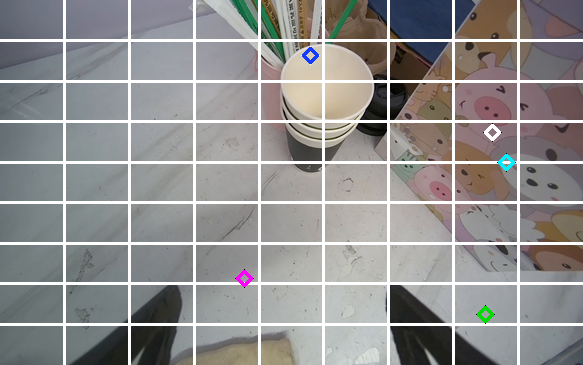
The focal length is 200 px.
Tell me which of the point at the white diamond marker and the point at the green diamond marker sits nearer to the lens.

the point at the white diamond marker

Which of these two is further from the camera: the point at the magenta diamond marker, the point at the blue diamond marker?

the point at the magenta diamond marker

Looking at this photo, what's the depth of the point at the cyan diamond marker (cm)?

18.8cm

